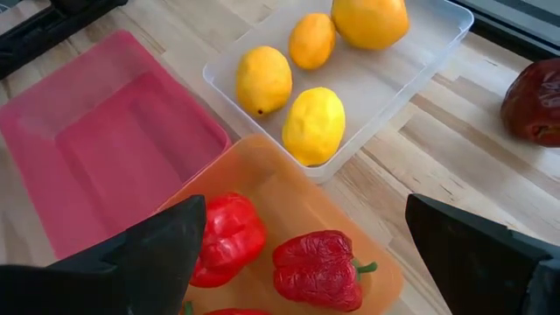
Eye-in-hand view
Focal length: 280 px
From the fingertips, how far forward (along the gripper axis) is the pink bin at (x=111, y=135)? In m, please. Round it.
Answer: 0.28
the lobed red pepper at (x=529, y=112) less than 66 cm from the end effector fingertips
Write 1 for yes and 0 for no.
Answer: 1
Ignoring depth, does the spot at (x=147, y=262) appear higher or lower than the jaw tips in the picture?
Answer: lower
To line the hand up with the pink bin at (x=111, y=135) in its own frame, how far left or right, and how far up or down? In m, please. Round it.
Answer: 0.25 to the left, then 0.05 down
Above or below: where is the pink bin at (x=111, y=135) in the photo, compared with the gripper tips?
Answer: above
